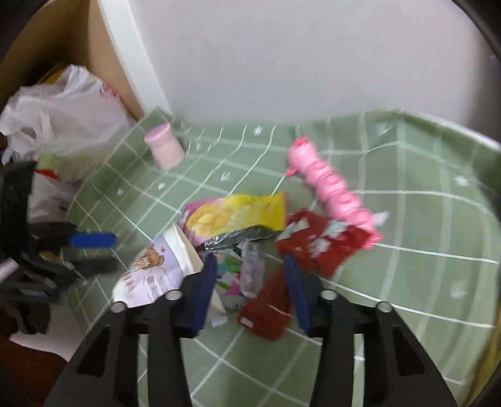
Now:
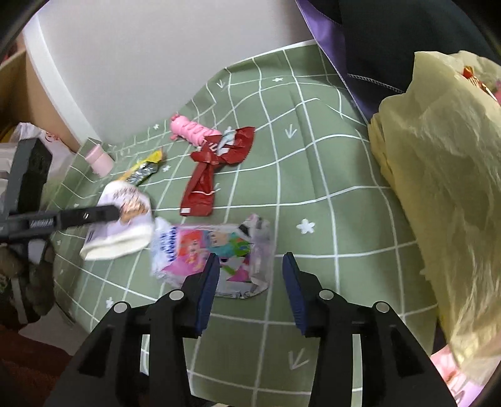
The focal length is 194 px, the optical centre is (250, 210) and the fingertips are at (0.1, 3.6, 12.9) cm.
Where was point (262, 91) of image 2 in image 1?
[448, 196]
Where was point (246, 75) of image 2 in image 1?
[422, 141]
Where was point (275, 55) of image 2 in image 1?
[467, 140]
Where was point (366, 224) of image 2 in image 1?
out of view
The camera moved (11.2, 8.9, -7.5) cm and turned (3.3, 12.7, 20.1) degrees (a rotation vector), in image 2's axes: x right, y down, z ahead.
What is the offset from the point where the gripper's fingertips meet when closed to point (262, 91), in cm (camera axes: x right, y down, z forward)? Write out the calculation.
In image 1: (448, 196)
Lens distortion: too large to triangulate
Depth ≈ 20.5 cm
Right of the camera ≈ 1.5 cm
Down from the camera ≈ -14.6 cm
From the fingertips = (right, down, depth) − fingertips = (1.5, -14.6, 20.5) − (0.1, 3.6, 12.9) = (1.4, -18.2, 7.6) cm
If I closed now, would that point be between the fingertips? no
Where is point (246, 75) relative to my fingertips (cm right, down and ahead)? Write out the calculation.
In image 1: (422, 141)
Lens distortion: too large to triangulate
Depth ≈ 23.8 cm
Right of the camera ≈ -0.5 cm
Down from the camera ≈ -20.0 cm
From the fingertips = (right, down, depth) − fingertips = (-0.5, -20.0, 23.8) − (0.1, 3.6, 12.9) = (-0.6, -23.6, 10.9) cm
If I closed now, would that point be between the fingertips? no
